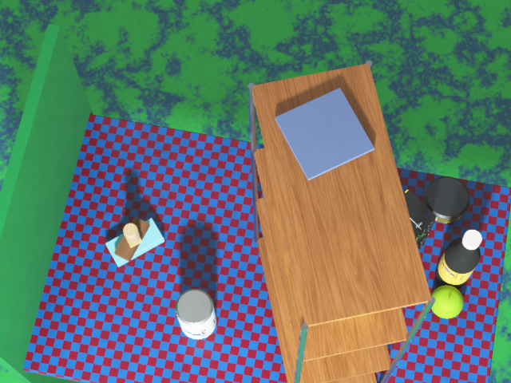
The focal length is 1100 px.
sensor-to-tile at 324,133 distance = 140 centimetres
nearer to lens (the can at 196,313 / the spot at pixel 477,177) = the can at 196,313
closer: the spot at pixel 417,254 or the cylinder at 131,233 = the spot at pixel 417,254
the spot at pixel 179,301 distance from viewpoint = 191 centimetres
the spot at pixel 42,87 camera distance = 181 centimetres
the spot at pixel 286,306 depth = 179 centimetres
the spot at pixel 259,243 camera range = 206 centimetres
